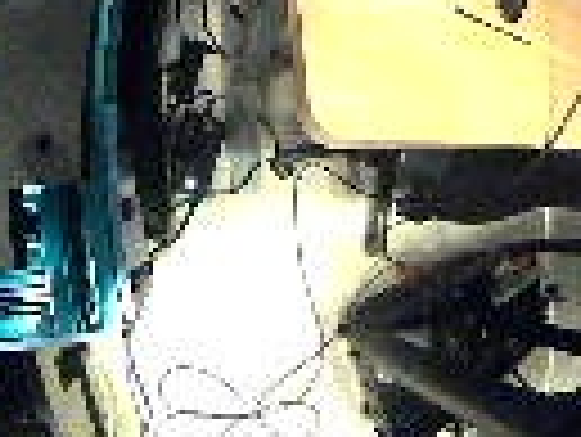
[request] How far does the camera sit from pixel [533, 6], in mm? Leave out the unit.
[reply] 355
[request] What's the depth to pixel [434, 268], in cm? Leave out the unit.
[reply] 122.6
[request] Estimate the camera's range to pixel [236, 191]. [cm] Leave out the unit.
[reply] 94.2
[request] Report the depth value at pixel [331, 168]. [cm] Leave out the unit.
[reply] 112.2
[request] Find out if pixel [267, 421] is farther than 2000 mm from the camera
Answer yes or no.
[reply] No
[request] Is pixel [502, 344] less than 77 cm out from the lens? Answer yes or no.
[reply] No
